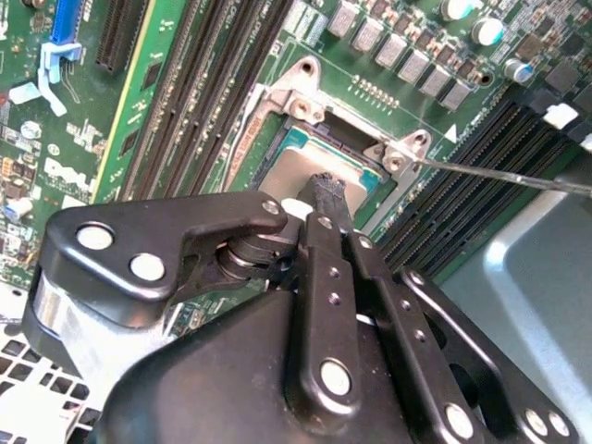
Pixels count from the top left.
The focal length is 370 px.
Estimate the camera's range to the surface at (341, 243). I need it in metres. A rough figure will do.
It's about 0.12 metres away.
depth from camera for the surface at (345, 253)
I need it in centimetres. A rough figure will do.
Around 12 centimetres.
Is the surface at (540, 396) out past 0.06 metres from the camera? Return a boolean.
true
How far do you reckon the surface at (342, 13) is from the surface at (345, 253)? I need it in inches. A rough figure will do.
I get 3 inches.
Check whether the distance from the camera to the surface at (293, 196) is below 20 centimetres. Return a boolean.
true
